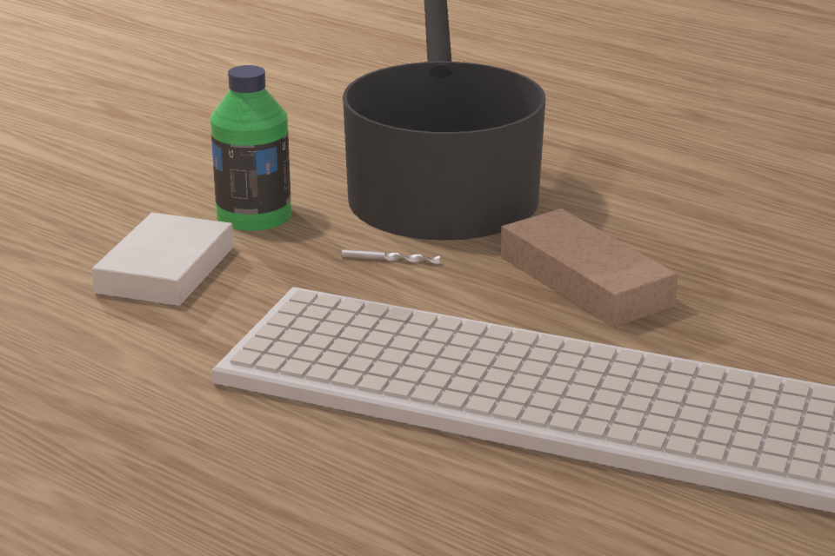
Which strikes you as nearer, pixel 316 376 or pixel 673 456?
pixel 673 456

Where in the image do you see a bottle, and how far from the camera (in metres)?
[250, 154], 1.259 metres

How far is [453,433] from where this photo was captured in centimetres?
101.8

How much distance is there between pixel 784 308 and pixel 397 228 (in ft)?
1.048

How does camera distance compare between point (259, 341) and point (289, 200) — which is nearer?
point (259, 341)

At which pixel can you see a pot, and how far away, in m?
[443, 165], 1.242 m

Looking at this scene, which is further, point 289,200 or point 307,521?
point 289,200

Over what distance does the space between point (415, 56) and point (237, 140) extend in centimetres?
46.4

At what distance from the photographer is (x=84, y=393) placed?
1062mm

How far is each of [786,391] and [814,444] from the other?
0.208 ft

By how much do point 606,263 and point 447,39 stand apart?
0.340 meters

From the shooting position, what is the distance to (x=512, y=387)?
1041mm

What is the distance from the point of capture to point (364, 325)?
1.113m

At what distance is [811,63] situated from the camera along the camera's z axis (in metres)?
1.655

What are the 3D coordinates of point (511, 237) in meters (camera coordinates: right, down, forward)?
(0.074, -0.032, 1.226)

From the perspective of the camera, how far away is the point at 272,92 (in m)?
1.578

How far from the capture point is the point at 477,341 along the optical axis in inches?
43.22

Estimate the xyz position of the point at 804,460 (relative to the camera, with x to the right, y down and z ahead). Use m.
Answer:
(0.239, 0.113, 0.963)

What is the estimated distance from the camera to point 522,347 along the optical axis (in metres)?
1.085
